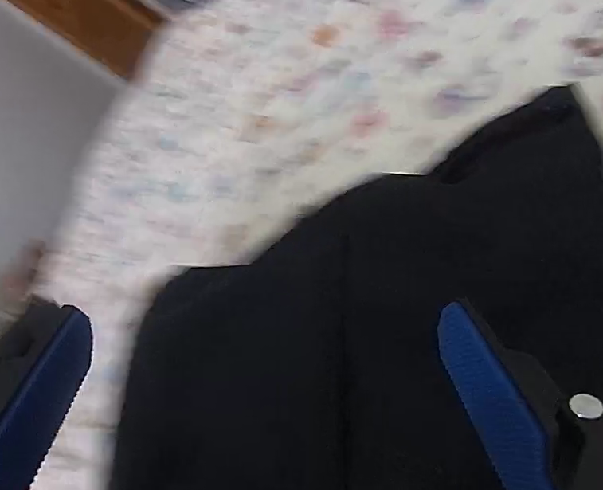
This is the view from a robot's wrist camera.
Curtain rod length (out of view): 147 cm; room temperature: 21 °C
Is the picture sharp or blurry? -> It is rather blurry, especially in the patterned background.
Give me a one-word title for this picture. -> Fabric
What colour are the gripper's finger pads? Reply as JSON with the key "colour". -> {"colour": "blue"}
Camera-to-pixel (147, 6) range? Roughly is fine. -> approx. 7 feet
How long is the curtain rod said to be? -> 147 cm
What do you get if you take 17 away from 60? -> It's 43
Of pixel (13, 291) and the pants at (428, 374), which sits deeper in the scene? -> pixel (13, 291)
quick q: pixel (13, 382) under 0.1 feet from the cam? Reply YES or NO. -> NO
